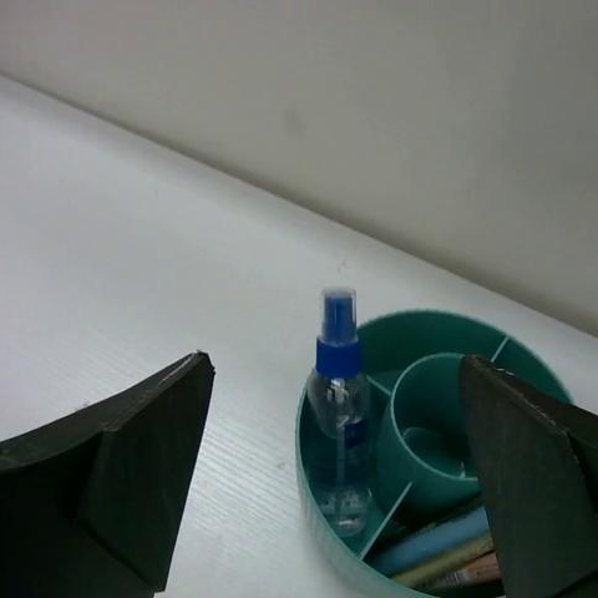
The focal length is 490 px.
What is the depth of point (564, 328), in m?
0.404
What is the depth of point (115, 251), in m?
0.420
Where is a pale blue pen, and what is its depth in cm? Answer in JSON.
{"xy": [456, 532], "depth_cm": 22.4}
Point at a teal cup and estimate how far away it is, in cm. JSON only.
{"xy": [424, 442], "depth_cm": 31.2}
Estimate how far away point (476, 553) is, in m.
0.225
